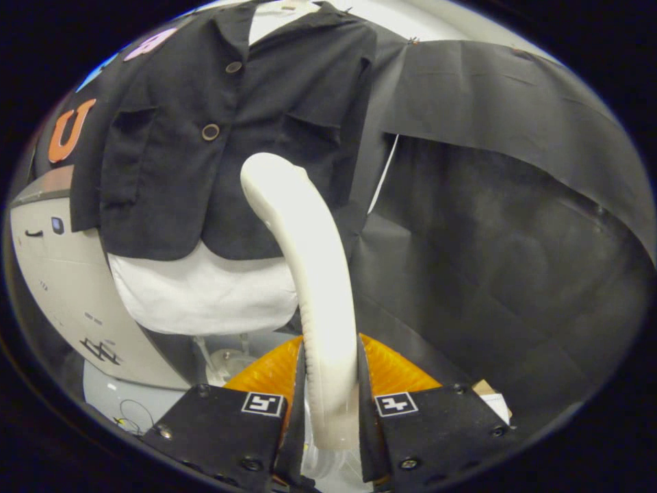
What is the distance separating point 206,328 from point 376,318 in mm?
854

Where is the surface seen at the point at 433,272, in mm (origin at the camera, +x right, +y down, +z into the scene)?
(378, 106, 728)

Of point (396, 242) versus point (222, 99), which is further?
point (396, 242)

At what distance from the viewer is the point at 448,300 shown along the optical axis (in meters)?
0.676

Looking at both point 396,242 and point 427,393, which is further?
point 396,242

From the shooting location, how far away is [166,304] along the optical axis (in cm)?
26.5

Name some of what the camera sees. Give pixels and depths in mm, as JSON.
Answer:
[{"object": "soft dark jacket", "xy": [212, 130], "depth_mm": 217}, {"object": "steamer handle", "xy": [319, 287], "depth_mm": 113}, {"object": "white garment", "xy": [202, 291], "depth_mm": 296}]

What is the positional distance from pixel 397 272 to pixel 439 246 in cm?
23.6

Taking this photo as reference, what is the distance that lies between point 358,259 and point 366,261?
58mm

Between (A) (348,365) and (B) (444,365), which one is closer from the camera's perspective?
(A) (348,365)

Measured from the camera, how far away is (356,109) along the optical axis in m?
0.352

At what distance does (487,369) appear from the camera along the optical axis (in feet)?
1.662

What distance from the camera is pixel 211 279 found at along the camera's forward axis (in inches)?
11.87

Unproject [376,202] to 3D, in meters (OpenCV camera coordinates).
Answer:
(0.210, -0.223, 0.935)

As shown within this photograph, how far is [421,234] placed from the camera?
2.497 ft

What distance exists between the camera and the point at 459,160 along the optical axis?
57.1cm

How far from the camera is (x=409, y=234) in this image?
0.807 metres

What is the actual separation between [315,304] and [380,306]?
0.941 meters
